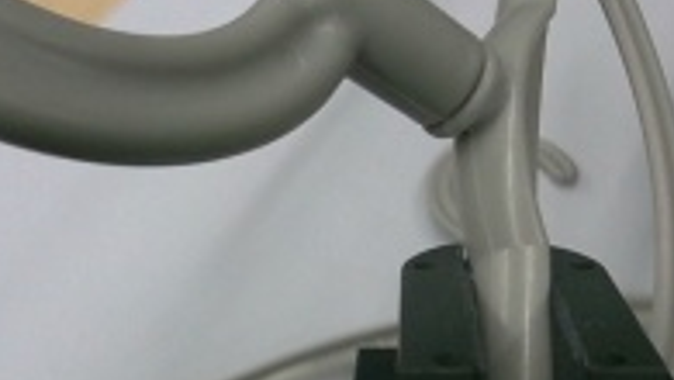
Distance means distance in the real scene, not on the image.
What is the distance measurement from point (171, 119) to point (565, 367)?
4.9 cm

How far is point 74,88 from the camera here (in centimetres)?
6.9

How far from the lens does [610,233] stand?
0.956 feet

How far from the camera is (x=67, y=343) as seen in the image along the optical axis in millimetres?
314

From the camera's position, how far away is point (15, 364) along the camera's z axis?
12.34 inches

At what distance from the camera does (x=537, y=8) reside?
0.369 feet

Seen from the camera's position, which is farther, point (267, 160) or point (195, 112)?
point (267, 160)

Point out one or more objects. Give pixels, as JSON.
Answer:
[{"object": "grey hangers", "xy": [516, 188]}]

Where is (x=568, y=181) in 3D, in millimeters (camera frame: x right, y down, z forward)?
(98, -4, 308)

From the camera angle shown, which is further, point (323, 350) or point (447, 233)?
point (447, 233)

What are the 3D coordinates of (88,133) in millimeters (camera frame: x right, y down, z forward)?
(-22, -5, 71)

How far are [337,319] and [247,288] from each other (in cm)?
4.1

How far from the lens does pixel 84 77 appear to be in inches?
2.72

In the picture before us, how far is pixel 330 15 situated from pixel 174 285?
0.252 m

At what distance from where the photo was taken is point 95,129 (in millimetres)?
71

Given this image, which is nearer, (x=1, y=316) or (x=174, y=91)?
(x=174, y=91)

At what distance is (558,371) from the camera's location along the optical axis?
0.083m

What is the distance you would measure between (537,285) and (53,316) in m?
0.274
